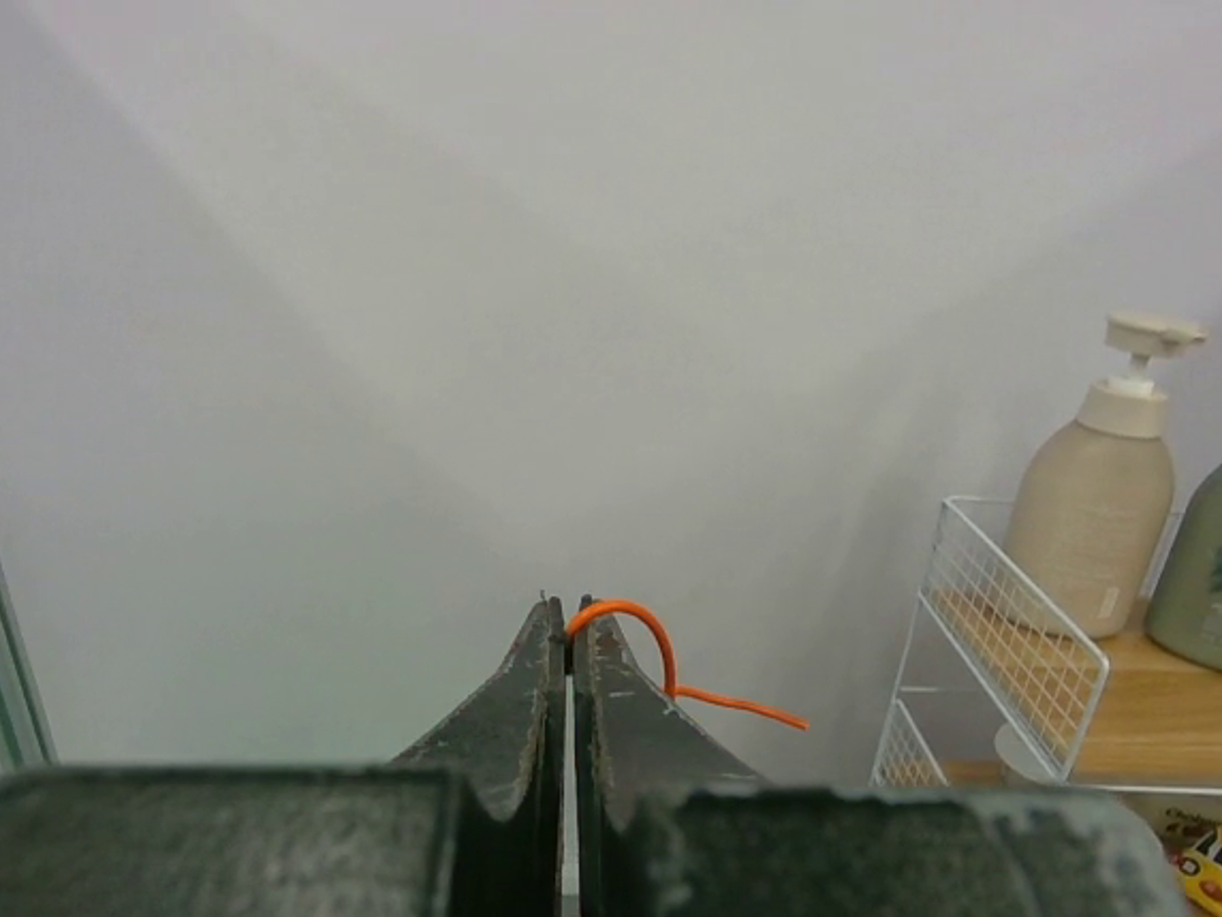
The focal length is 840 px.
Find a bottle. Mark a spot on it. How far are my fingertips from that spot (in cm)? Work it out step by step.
Where the fingertips would meet: pixel (570, 625), depth ≈ 14.9 cm
Bottle: pixel (1094, 501), depth ≈ 50.5 cm
Forward = object depth − fingertip depth = 50.5 − 14.9 = 35.6 cm
Right of the fingertips ≈ 31.3 cm
Down from the fingertips ≈ -2.8 cm
Total distance = √(forward² + right² + down²) = √(35.6² + 31.3² + (-2.8)²) = 47.5 cm
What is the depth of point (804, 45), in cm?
56.0
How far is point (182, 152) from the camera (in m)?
0.549
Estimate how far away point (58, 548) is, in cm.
65.6
